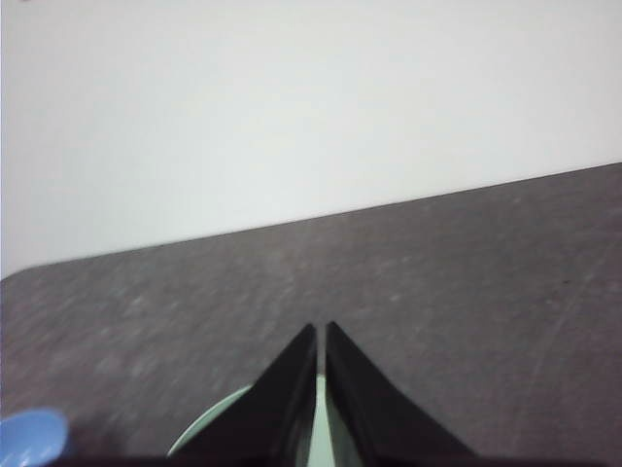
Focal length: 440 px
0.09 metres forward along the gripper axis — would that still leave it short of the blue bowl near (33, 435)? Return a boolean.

True

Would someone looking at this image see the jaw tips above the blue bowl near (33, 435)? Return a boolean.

True

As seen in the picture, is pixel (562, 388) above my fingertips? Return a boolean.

False

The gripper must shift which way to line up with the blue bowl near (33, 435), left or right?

left

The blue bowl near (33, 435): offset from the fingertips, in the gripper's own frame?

0.275 metres left, 0.263 metres down, 0.218 metres forward

